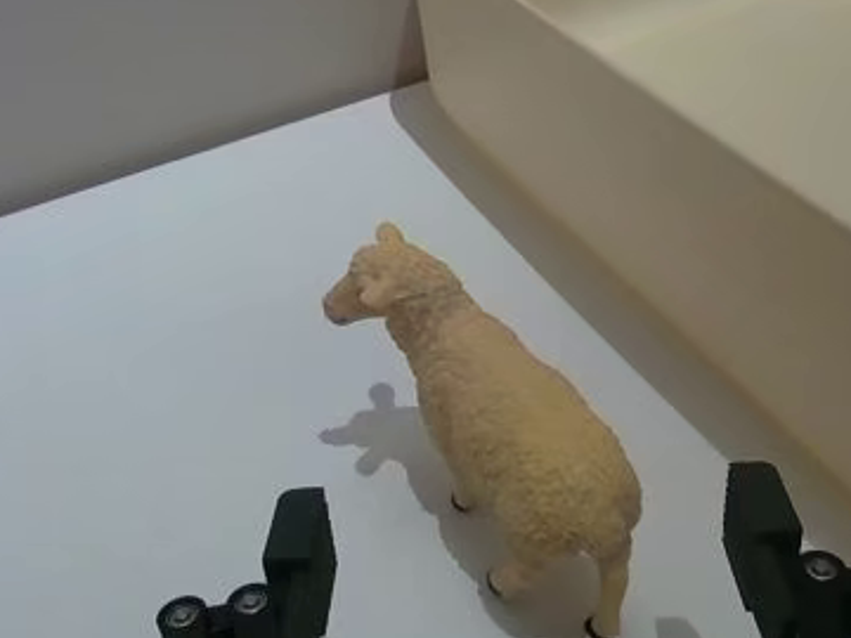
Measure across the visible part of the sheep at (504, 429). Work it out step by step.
Physical span: about 3.5 cm
Edges: (444, 466), (576, 387)
Apparent span = sqrt((576 - 444)^2 + (466 - 387)^2) = 154 px
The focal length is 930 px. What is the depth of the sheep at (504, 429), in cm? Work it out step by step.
Depth = focal length * physical span / apparent span = 930 * 3.5 / 154 = 21.1 cm
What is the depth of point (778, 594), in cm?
15.4
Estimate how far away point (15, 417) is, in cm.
25.1
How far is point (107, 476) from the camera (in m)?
0.24
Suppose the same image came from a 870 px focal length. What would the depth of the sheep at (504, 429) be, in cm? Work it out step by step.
Depth = focal length * physical span / apparent span = 870 * 3.5 / 154 = 19.8 cm
